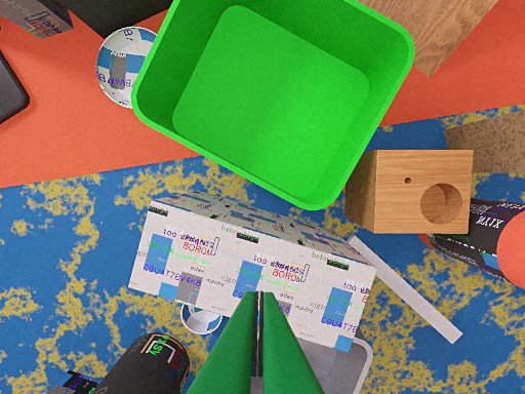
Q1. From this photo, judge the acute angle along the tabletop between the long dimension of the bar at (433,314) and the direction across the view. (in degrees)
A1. 42

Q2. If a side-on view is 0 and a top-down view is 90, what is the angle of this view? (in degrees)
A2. 85

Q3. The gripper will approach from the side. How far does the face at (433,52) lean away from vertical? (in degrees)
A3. 63

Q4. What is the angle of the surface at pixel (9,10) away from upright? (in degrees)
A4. 0

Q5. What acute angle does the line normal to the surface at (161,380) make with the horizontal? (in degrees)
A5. 0

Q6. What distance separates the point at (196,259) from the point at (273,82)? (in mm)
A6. 172

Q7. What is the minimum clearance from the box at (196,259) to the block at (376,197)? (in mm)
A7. 17

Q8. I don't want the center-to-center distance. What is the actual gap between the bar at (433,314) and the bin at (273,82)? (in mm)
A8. 53

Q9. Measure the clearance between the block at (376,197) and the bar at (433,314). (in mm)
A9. 16

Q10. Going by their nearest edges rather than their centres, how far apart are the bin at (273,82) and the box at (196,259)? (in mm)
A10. 18

